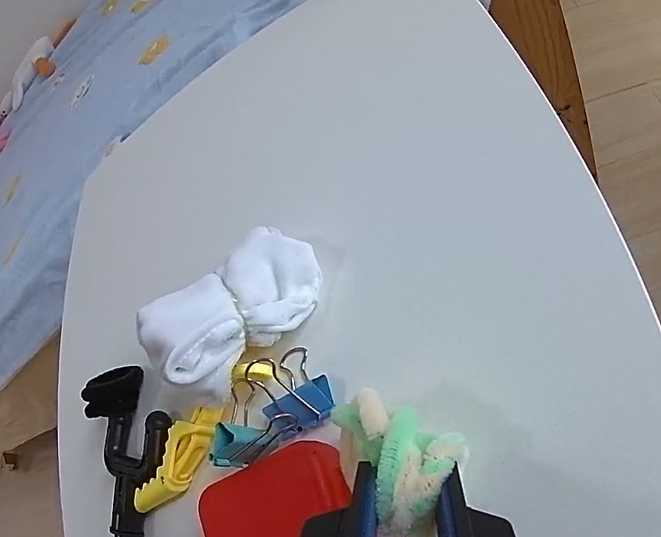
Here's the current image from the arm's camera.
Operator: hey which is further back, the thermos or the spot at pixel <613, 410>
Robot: The camera can't see the thermos from here.
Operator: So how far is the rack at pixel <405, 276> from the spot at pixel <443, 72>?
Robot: This image doesn't seem to have a rack in it.
Operator: how far away is the white desk at pixel <403, 114> from the camera in this shot
Robot: ~20.1 cm
